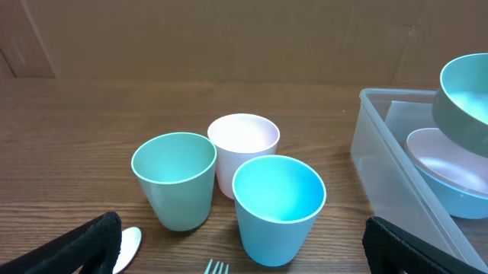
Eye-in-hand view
Relative to the gripper, the bowl at [451, 167] is on the right.
Relative to the gripper, the container at [395, 113] is on the right.
Relative to the gripper, the teal cup at [173, 160] is on the left.
Relative to the gripper, the white spoon is on the left.
The gripper's vertical error to the white spoon, expressed in its own frame, is 126 mm down.
The gripper's remaining advance to be level with the bowl at [451, 167] is 210 mm.
The approach-axis offset between the TCP and the white spoon is 109 mm.
